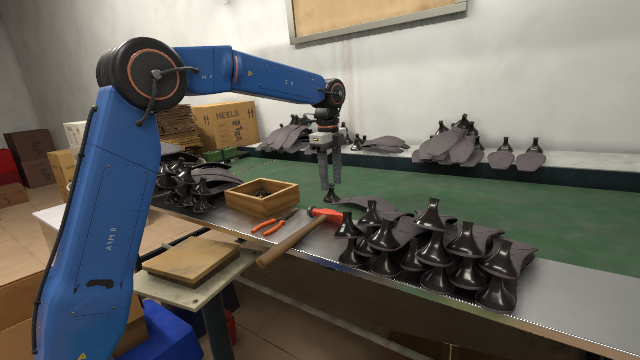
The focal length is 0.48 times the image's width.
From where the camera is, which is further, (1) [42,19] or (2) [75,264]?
(1) [42,19]

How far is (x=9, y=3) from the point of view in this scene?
162.12 inches

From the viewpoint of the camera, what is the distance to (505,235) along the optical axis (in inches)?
28.06

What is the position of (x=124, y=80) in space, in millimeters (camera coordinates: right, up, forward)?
(-306, 156, 492)

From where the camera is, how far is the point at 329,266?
62.5cm

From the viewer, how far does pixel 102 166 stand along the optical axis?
19.63 inches

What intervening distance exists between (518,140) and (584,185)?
305mm

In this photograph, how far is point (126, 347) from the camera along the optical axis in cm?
122.6

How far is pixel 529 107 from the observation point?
1.140 meters

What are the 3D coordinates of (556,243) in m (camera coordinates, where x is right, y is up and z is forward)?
(0.499, -0.134, 0.663)

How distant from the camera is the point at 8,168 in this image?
14.177ft

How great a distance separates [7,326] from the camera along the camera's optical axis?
1.224 m

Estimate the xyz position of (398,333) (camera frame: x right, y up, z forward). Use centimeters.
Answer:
(28.3, -55.4, 113.4)

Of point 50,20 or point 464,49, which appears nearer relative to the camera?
point 464,49

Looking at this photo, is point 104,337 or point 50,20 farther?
point 50,20

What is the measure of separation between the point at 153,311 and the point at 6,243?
92.33 inches

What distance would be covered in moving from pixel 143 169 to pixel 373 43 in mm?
1186

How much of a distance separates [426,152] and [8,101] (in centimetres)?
613.4

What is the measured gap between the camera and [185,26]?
84.56 inches

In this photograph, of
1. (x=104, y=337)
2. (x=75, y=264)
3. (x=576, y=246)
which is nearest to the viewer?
(x=75, y=264)

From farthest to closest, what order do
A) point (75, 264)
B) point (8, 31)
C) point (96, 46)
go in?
point (8, 31) > point (96, 46) > point (75, 264)

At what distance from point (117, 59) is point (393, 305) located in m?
1.510

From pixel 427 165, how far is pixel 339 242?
664 mm
